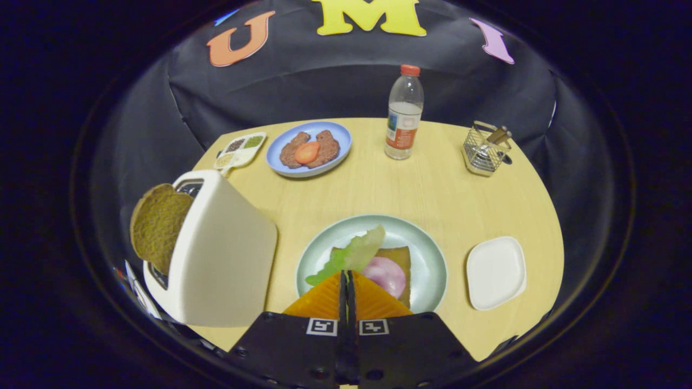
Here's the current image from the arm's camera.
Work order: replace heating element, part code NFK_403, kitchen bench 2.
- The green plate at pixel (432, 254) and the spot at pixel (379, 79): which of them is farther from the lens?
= spot at pixel (379, 79)
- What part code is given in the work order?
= NFK_403
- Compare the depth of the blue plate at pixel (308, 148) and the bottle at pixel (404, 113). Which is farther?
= blue plate
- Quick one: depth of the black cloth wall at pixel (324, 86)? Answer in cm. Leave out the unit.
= 48.5
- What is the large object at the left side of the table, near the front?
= It is a white toaster with bread sticking out of it.
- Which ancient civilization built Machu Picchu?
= The Inca
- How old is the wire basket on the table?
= The photo can't show how old the wire basket is.
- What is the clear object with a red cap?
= A plastic bottle
